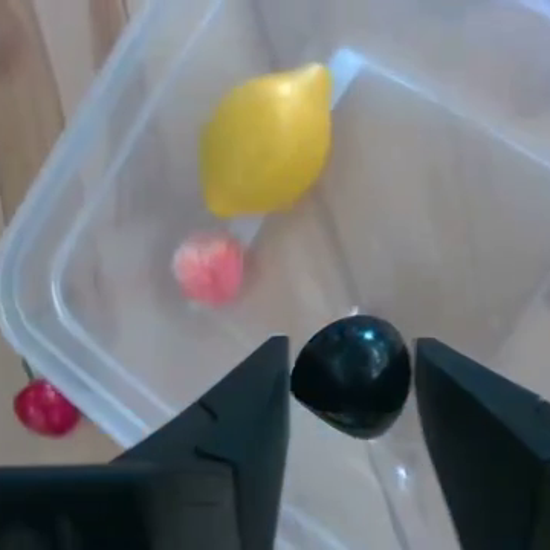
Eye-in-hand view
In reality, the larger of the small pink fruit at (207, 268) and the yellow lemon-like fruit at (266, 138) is the yellow lemon-like fruit.
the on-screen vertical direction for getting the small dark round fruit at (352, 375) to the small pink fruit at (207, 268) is up
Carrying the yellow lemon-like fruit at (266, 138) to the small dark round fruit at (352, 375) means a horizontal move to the right in the frame.
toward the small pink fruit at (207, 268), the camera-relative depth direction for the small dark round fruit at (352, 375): farther
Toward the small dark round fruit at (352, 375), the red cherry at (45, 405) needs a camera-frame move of 12.5 centimetres to the right, 3.2 centimetres up and 9.1 centimetres back.
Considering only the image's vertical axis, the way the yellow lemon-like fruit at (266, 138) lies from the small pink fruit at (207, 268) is up.
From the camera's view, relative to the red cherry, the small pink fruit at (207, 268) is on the right.
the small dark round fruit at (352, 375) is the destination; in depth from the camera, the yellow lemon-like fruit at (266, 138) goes closer
